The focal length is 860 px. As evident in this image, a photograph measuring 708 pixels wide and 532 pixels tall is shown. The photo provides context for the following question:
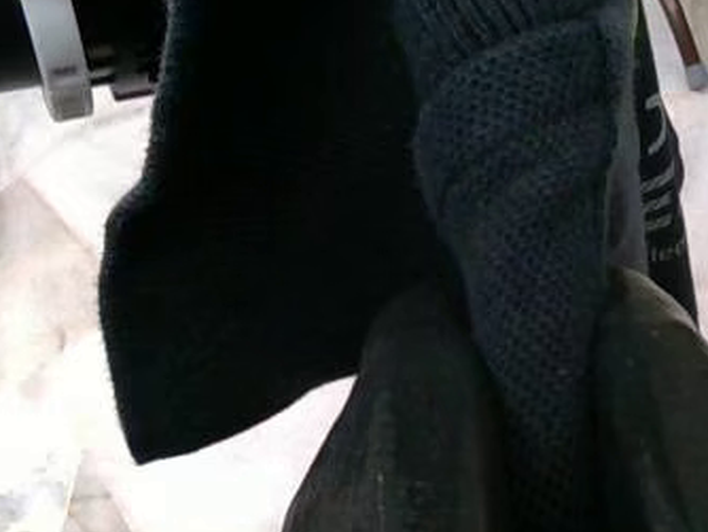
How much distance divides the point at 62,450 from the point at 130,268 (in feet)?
3.329

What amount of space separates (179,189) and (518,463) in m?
0.058

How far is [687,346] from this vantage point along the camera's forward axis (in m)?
0.066

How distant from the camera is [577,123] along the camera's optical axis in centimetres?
7.4

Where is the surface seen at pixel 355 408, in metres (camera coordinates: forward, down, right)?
(0.069, 0.011, 0.000)

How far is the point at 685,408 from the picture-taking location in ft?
0.195

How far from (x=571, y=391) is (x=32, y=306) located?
1205 mm

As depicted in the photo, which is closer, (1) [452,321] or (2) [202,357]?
(1) [452,321]

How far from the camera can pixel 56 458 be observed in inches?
41.20

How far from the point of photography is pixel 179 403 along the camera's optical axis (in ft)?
0.406

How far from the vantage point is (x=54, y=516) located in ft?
3.303

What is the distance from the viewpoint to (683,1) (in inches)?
44.29

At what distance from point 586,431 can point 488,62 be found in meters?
0.032

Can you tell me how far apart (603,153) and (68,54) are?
6.27 inches

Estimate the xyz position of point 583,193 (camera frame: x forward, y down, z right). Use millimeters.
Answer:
(73, -6, 20)

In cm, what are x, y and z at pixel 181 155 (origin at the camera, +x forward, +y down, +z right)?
(10.2, -1.3, -2.0)

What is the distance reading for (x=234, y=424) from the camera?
0.130 metres

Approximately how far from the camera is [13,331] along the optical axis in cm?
117.2

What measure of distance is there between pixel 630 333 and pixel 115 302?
0.074 m
